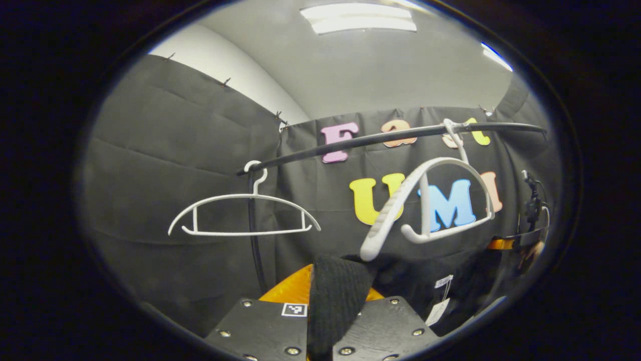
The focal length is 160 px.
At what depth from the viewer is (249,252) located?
803 millimetres

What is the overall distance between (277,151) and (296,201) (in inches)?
23.06

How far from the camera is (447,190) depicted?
748 millimetres

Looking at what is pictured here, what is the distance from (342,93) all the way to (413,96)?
1212mm

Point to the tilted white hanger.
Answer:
(426, 200)

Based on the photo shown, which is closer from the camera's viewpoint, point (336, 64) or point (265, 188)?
point (265, 188)

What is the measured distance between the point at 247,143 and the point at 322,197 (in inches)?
27.61

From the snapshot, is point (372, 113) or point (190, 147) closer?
point (190, 147)

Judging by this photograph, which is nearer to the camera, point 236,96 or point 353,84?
point 236,96

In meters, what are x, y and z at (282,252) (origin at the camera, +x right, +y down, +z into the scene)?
(-0.253, 0.539, 0.966)

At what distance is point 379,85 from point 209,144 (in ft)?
8.089

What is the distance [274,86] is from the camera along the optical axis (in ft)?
6.357

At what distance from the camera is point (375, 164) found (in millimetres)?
1004

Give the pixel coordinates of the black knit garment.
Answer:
(336, 296)

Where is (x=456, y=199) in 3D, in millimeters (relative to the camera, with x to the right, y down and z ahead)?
(833, 116, 705)

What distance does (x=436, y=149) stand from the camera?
80.5cm

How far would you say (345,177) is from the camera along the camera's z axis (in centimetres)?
106.3

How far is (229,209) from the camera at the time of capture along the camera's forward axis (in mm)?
793

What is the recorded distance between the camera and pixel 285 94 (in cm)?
222.8
